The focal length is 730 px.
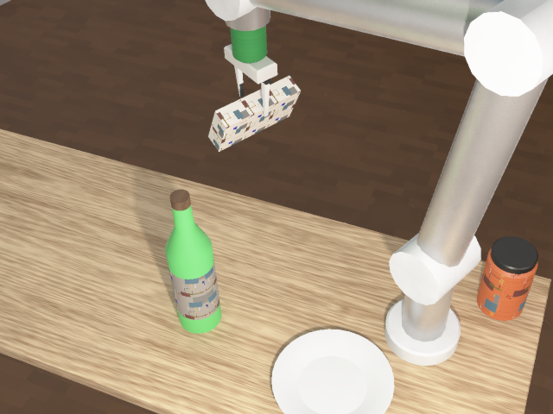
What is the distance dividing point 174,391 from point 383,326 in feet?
1.236

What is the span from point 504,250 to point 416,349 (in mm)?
221

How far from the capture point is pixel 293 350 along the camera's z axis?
4.063ft

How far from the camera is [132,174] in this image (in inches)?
62.79

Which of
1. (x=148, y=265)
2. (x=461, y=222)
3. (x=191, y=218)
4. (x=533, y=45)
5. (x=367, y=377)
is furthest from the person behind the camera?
(x=148, y=265)

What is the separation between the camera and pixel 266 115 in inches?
49.99

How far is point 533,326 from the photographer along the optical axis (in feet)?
4.197

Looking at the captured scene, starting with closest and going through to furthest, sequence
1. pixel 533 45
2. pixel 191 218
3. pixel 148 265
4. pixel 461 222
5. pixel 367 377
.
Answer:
pixel 533 45 < pixel 461 222 < pixel 191 218 < pixel 367 377 < pixel 148 265

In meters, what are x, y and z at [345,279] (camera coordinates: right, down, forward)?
(0.128, 0.136, 1.367)

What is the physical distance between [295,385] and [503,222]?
164.9 cm

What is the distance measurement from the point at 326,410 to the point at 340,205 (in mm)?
1593

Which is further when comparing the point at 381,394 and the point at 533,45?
the point at 381,394

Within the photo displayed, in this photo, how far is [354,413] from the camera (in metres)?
1.164

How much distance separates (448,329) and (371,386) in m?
0.168

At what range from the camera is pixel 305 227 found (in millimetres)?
1466

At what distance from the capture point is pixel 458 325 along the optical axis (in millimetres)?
1243

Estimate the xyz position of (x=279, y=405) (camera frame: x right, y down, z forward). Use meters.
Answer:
(0.005, 0.316, 1.160)

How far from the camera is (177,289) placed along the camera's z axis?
3.992 ft

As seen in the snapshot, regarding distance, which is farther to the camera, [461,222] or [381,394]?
[381,394]

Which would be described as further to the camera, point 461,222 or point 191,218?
point 191,218

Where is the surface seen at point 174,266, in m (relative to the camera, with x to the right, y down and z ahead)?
(-0.164, 0.095, 1.172)

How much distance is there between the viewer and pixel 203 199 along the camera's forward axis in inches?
60.32

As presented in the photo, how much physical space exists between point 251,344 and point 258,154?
1732 mm
